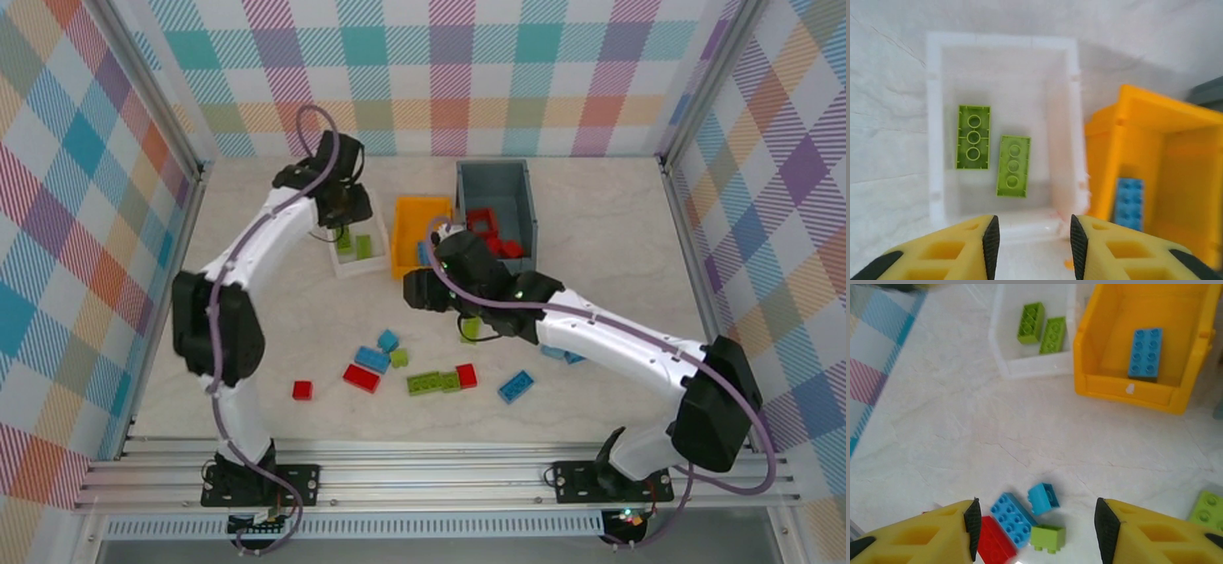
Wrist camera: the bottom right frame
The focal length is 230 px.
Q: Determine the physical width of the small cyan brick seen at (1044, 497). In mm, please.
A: 31 millimetres
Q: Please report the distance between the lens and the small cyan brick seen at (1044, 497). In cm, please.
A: 26 centimetres
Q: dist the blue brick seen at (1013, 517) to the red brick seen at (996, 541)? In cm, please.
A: 4 centimetres
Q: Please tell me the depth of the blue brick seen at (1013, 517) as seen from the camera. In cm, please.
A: 28 centimetres
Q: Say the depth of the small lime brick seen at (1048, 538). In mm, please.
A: 248 millimetres
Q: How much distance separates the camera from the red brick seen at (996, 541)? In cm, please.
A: 28 centimetres
